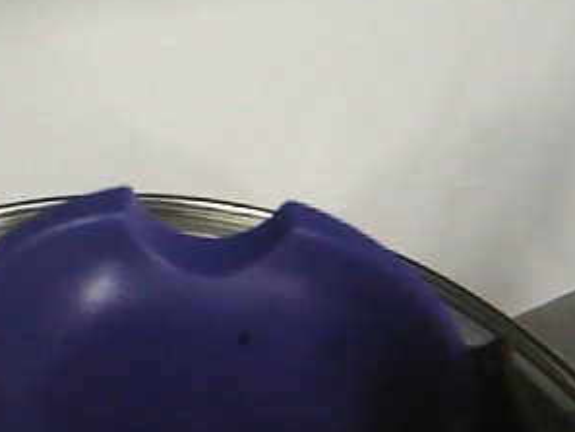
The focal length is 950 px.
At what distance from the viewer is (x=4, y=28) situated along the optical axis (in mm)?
293

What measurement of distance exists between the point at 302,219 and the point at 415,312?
0.021 meters

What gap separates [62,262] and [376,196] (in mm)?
323

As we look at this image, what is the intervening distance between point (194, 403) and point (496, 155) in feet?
1.239

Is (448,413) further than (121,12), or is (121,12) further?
(121,12)

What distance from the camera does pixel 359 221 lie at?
1.425ft

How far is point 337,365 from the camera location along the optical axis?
0.120 meters

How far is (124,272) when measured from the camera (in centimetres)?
12.1

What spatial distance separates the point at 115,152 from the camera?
34.0 cm

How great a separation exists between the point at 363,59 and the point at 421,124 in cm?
5.4

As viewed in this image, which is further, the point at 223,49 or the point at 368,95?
the point at 368,95

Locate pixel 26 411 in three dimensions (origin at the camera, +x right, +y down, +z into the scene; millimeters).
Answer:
(-28, 21, 103)

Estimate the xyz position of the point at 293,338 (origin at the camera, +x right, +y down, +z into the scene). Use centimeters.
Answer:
(0.1, 1.5, 12.2)

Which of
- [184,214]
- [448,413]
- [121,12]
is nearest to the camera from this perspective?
[448,413]

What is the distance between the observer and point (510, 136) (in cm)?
47.0

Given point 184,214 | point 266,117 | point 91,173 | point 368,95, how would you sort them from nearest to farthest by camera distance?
point 184,214, point 91,173, point 266,117, point 368,95

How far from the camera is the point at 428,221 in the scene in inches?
18.27

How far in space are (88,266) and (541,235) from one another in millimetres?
435

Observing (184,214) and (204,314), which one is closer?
(204,314)

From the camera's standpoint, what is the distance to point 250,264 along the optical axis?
128mm

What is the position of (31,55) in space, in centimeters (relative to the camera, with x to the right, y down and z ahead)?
(-8.3, -5.2, 30.3)

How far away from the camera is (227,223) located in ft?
0.678
